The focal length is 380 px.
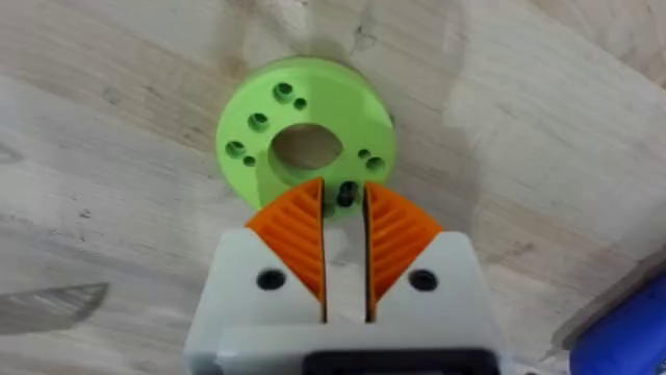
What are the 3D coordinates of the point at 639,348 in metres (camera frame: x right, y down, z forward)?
(0.206, 0.114, 0.260)

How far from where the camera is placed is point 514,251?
0.834ft

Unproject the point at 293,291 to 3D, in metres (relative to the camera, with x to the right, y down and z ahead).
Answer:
(-0.016, 0.039, 0.136)

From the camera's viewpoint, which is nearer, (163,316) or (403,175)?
(403,175)

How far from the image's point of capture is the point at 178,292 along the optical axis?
26.6 cm

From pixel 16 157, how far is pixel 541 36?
27.4cm

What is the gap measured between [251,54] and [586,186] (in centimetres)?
20.5

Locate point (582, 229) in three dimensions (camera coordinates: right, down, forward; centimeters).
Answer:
(15.8, 3.1, 24.5)

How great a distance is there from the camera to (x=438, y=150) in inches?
8.23

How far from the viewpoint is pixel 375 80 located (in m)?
0.186

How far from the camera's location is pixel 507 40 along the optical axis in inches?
6.99

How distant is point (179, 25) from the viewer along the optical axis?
16.9 cm

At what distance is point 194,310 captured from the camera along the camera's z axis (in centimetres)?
27.8

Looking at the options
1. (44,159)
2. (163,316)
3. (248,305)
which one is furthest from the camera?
(163,316)

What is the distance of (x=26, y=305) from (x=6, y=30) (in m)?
0.198

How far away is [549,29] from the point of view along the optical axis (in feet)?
0.576

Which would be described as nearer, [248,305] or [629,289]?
[248,305]

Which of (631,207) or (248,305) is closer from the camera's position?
(248,305)

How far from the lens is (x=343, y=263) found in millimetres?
255

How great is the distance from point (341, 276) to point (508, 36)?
6.90 inches

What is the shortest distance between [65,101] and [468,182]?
0.217 m

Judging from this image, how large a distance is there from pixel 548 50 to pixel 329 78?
107 millimetres

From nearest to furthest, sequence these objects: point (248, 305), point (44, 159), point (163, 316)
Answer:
point (248, 305) → point (44, 159) → point (163, 316)
